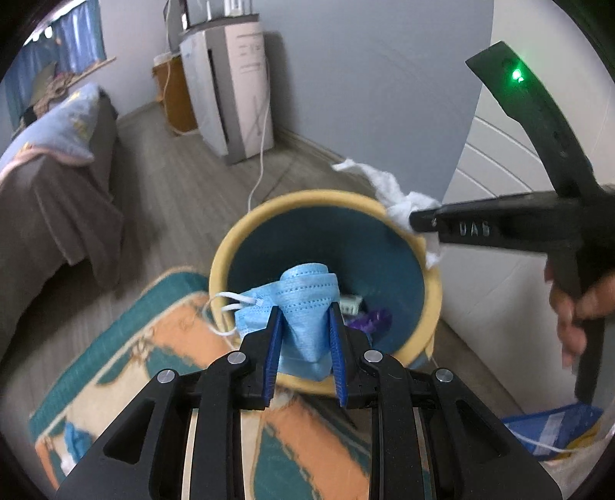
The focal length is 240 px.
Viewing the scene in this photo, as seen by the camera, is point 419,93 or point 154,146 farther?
point 154,146

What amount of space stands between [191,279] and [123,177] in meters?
1.119

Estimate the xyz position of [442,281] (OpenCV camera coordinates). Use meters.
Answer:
(0.267, 0.055, 0.414)

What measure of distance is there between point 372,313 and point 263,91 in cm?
83.6

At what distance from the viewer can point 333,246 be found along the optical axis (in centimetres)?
38.4

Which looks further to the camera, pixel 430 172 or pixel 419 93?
pixel 430 172

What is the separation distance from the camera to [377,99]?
48.6cm

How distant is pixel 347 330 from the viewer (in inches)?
3.82

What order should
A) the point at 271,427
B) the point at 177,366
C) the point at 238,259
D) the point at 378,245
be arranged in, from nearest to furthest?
the point at 271,427 → the point at 177,366 → the point at 238,259 → the point at 378,245

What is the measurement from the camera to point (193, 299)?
0.260 meters

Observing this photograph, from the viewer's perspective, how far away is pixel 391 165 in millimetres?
581

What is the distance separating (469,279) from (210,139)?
1.040 m

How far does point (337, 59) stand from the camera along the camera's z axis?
48.6 cm

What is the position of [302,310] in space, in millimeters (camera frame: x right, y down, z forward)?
(-3, 28, 115)

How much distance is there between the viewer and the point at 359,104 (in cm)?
54.0

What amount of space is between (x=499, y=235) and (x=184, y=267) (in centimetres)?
64.9

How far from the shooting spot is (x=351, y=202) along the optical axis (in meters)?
0.319

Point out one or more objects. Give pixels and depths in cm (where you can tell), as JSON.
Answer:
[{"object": "patterned rug", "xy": [154, 369]}, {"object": "yellow-rimmed teal bin", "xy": [246, 227], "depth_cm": 28.8}, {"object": "blue scrap", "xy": [75, 437]}, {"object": "crumpled blue face mask", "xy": [304, 304], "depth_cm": 11.5}]
